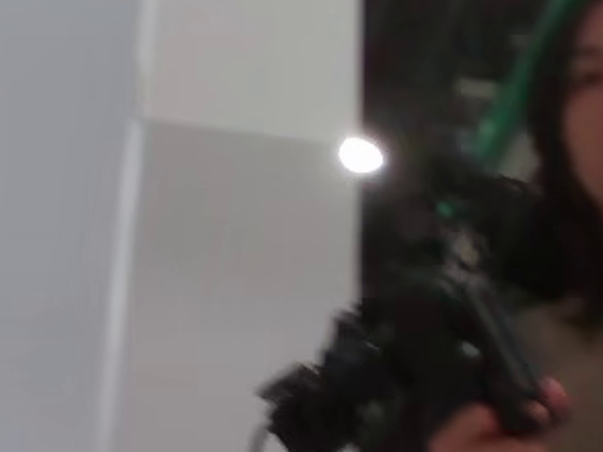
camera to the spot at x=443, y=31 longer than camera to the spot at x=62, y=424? Yes.
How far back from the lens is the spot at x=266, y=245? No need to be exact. 2.0 m.
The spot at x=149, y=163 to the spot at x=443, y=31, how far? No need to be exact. 2.5 m.
